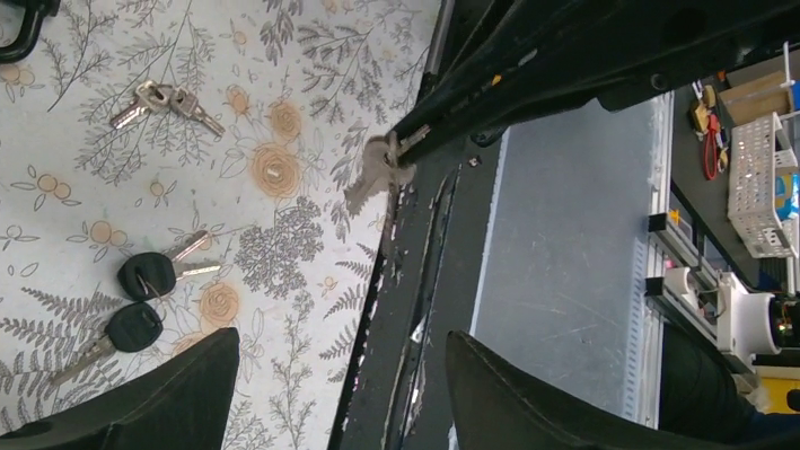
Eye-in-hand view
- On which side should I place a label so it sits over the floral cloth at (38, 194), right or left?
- left
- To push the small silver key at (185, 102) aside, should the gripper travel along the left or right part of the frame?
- left
